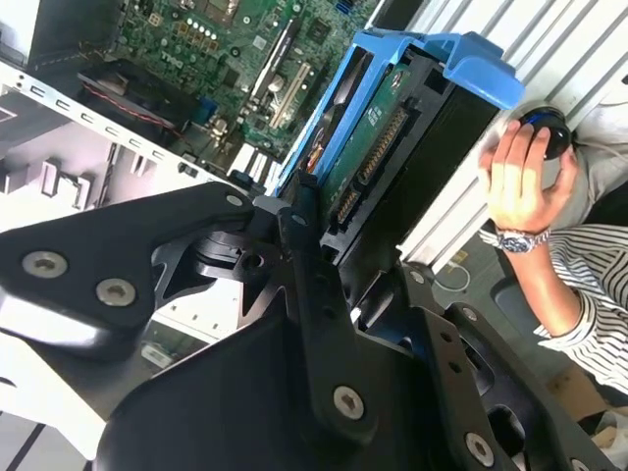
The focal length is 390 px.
Prompt: Check if point (64,20) is closer to camera than point (173,58). Answer yes or no.
Response: Yes

Prompt: Find the distance between point (376,455) and the camera. Measure in m.
Response: 0.064

Prompt: Depth to point (26,122), please. Measure in m.
Response: 0.438

Prompt: is the camera less than 0.2 m away from point (203,214)
Answer yes or no.
Response: Yes

Prompt: How far does point (40,243) lie from the point of view of this shot (m)?
Response: 0.068

Prompt: Distance of point (88,98) from the lens (m)?
Response: 0.345

